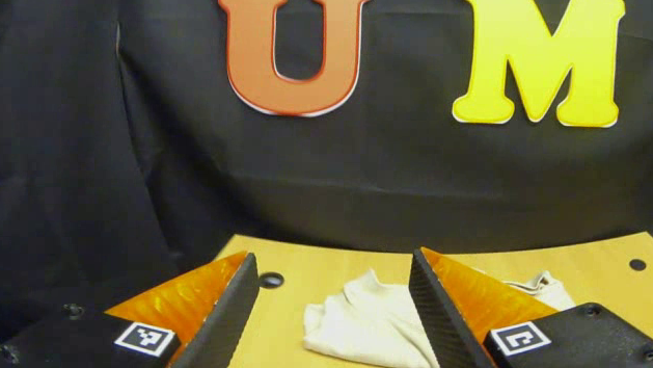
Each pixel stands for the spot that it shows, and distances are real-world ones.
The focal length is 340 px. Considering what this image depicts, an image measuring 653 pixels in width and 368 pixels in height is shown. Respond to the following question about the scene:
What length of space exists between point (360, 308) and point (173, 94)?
1.819 feet

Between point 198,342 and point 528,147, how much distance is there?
1.950 ft

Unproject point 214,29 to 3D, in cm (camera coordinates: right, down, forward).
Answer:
(-22.3, -32.6, 54.8)

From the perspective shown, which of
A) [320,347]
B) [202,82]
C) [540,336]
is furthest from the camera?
[202,82]

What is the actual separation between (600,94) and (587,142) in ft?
0.35

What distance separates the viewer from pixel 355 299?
503 mm

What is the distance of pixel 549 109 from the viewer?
0.47 meters

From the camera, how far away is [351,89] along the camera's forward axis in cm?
55.1

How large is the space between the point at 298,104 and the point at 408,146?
0.706 ft

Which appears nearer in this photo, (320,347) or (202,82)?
(320,347)

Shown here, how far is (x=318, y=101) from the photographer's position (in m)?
0.57

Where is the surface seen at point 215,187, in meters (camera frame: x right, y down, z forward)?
(-0.247, 0.016, 0.716)

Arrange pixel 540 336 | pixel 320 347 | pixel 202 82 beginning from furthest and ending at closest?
pixel 202 82, pixel 320 347, pixel 540 336

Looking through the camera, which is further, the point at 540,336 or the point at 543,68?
the point at 543,68

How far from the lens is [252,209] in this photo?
70.7cm

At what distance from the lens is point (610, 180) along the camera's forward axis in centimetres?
49.9

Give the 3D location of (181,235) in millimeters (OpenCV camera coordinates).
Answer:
(-366, 162, 783)

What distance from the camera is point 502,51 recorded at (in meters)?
0.45

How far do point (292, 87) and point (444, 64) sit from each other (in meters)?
0.27

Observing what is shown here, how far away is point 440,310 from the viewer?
0.332 feet

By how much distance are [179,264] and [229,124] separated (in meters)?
0.49

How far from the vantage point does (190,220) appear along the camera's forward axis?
76.5 cm

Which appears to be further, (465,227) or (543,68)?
(465,227)
